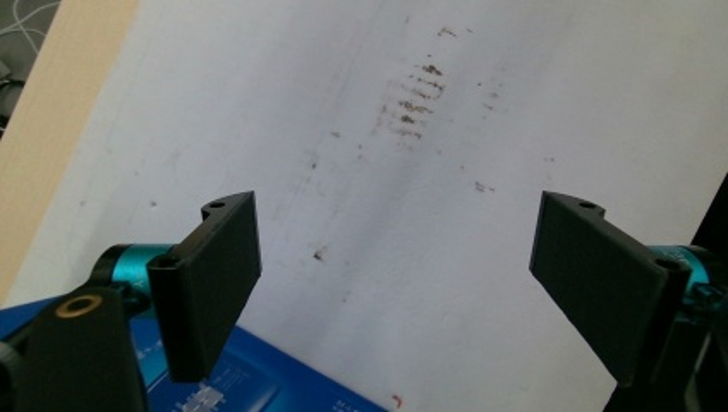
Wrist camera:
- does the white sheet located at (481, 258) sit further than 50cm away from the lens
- no
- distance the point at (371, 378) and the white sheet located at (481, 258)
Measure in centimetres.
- around 13.4cm
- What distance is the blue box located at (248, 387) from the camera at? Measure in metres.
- around 0.268m
